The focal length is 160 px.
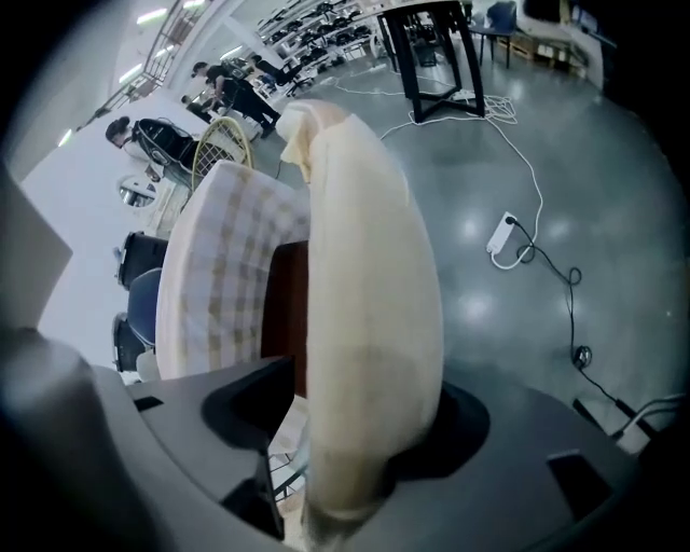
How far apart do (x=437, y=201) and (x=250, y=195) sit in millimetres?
738

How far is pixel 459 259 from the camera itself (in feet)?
1.83

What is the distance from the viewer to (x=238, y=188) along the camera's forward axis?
0.30 m

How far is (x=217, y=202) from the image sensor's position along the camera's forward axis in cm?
25.8

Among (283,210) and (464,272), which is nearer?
(283,210)

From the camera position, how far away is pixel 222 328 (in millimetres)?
267

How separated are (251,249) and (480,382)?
0.84 meters

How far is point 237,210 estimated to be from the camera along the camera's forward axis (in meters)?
0.30

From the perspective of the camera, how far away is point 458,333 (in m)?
0.51

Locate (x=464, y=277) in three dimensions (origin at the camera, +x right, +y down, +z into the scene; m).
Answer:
(0.470, -0.008, 0.539)

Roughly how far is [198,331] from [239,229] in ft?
0.72

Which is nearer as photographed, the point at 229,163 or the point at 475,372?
the point at 229,163

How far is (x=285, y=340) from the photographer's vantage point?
38.1cm

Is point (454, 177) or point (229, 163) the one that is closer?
point (229, 163)

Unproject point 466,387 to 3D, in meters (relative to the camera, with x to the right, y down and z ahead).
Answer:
(0.464, 0.402, 0.451)

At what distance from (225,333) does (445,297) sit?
2.256 feet

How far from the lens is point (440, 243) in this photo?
0.60 m
